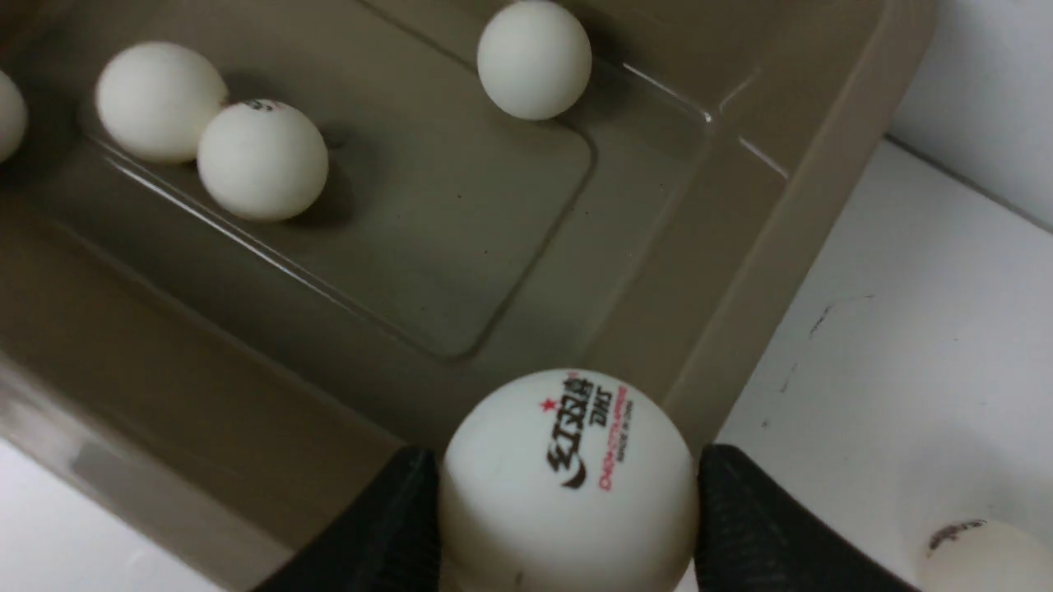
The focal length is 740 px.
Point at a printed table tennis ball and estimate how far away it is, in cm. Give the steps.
Pixel: (568, 494)
Endpoints: (440, 481), (694, 481)
Size in the image = 694 − 440 = 254 px
Actual size ≈ 3.7 cm
Distance from the camera = focal length × actual size / size in the image = 740 × 3.7 / 254 = 10.8 cm
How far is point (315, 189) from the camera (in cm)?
24.9
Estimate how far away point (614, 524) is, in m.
0.099
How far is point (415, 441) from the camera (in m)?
0.254
